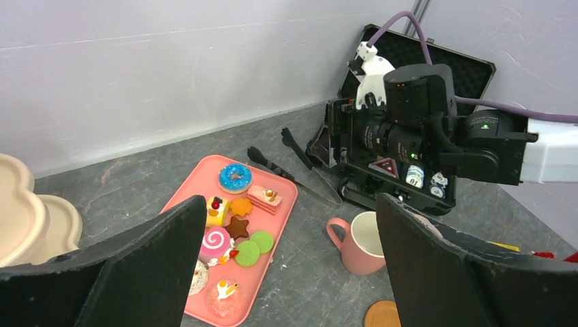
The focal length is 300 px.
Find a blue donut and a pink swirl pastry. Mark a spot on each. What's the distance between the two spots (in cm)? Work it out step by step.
Blue donut: at (235, 178), depth ≈ 59.5 cm
Pink swirl pastry: at (217, 244), depth ≈ 48.6 cm
Difference in the image plane ≈ 10.4 cm
Depth difference = 59.5 - 48.6 = 10.9 cm
Straight-line distance = sqrt(difference in the image plane^2 + depth difference^2) = sqrt(10.4^2 + 10.9^2) = 15.1 cm
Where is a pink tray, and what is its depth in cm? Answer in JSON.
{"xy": [201, 182], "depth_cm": 60.6}
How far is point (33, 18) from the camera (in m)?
0.43
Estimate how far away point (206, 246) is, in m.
0.48
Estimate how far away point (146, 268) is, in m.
0.09
